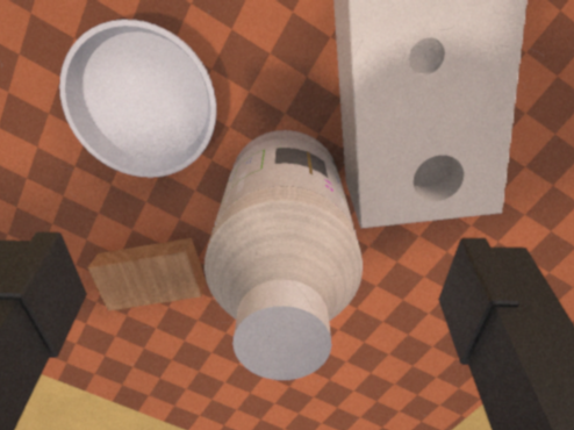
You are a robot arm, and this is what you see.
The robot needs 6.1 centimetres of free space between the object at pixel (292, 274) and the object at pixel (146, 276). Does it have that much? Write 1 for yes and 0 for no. 0
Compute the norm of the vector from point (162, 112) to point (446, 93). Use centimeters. Approx. 13.8 centimetres
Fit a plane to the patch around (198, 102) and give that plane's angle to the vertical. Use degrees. Approx. 90 deg
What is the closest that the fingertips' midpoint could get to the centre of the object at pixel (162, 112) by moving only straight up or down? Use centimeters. Approx. 6.7 centimetres
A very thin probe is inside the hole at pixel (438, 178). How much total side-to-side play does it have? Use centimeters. Approx. 2.1 centimetres
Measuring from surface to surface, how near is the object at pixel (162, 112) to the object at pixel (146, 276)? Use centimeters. Approx. 4.7 centimetres
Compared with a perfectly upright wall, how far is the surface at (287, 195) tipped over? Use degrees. Approx. 1 deg
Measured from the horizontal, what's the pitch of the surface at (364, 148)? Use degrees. Approx. 1 deg
